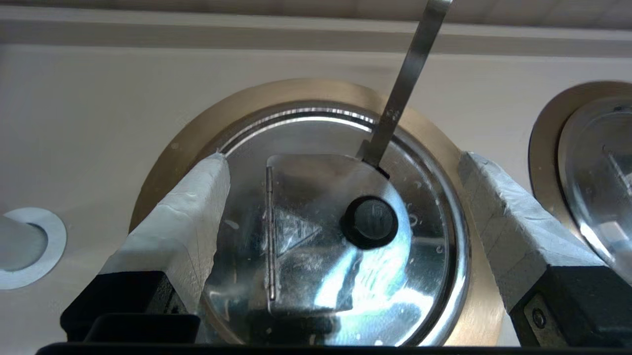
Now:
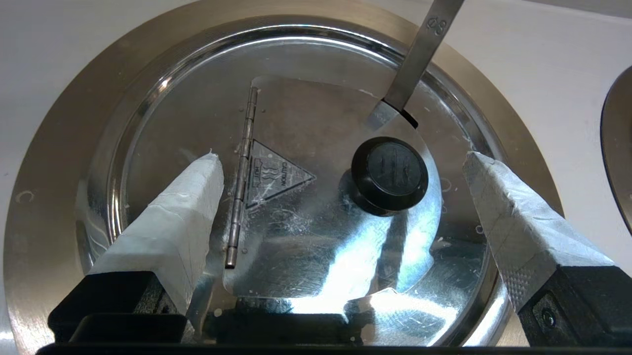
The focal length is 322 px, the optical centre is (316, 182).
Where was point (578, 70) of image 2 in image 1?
[511, 109]
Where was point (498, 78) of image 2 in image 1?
[450, 126]
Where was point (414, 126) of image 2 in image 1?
[387, 178]
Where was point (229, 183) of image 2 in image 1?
[263, 240]
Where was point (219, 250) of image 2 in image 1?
[264, 288]
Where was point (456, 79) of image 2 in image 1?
[416, 135]
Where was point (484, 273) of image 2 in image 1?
[442, 281]
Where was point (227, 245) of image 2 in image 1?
[268, 284]
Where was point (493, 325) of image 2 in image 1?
[449, 317]
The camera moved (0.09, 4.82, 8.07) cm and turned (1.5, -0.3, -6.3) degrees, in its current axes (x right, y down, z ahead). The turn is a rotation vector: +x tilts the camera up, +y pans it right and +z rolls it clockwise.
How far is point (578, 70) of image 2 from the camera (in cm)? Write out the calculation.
Match in image 1: (511, 109)
Lens distortion: small
With the camera's turn undone = (511, 109) rotated by (-1.5, 0.3, 6.3) degrees = (519, 139)
Disparity in y = 139 - 70 = 69 px
Pixels from centre = 139 - 182 = -43 px
Depth = (focal length * move down - pixels from centre * move ahead) / disparity = (322 * 4.82 - (-43) * 8.07) / 69 = (1552.04 - (-347.01)) / 69 = 1899.05 / 69 = 27.5 cm
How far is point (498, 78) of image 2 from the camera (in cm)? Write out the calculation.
Match in image 1: (450, 126)
Lens distortion: small
With the camera's turn undone = (450, 126) rotated by (-1.5, 0.3, 6.3) degrees = (456, 150)
Disparity in y = 150 - 78 = 72 px
Pixels from centre = 150 - 182 = -32 px
Depth = (focal length * move down - pixels from centre * move ahead) / disparity = (322 * 4.82 - (-32) * 8.07) / 72 = (1552.04 - (-258.24)) / 72 = 1810.28 / 72 = 25.1 cm
